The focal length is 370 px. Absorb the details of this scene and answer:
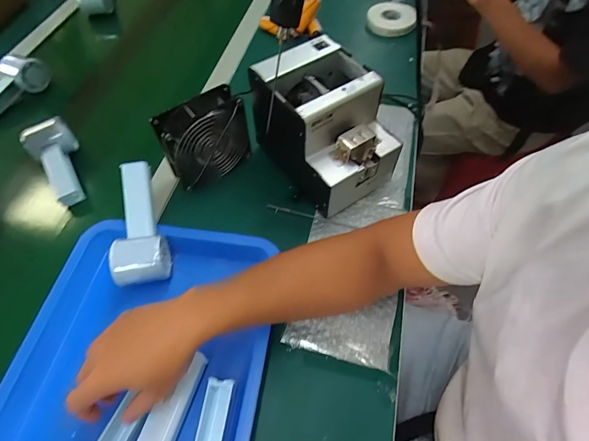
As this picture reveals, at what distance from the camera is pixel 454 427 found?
15.34 inches

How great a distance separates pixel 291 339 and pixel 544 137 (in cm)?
80.9

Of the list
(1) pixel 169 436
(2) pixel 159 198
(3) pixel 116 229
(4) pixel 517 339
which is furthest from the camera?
(2) pixel 159 198

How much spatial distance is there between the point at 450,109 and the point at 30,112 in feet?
3.00

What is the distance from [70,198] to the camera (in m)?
0.54

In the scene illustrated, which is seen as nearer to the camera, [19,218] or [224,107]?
[224,107]

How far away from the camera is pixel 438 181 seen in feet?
3.42

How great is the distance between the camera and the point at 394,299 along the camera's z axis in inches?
17.34

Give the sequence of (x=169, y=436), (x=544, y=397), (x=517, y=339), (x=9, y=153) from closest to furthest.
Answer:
(x=544, y=397) < (x=517, y=339) < (x=169, y=436) < (x=9, y=153)

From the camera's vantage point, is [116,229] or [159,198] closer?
[116,229]

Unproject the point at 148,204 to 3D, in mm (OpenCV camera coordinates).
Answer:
(-186, -20, 464)

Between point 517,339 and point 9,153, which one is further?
point 9,153

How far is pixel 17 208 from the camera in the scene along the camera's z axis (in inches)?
28.06

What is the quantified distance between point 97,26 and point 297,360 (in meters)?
0.94

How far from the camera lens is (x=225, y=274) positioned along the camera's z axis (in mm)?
480

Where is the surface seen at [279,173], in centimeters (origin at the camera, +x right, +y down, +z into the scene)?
(-2.3, -7.3, 55.9)

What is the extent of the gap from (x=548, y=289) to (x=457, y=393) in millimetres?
238

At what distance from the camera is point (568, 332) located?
0.23m

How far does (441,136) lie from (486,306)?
2.130 feet

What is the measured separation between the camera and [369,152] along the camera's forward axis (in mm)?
471

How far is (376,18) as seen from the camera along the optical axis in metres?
0.75

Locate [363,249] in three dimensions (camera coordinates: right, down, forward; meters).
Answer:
(0.070, 0.030, 0.372)

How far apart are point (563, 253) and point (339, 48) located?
0.36 m
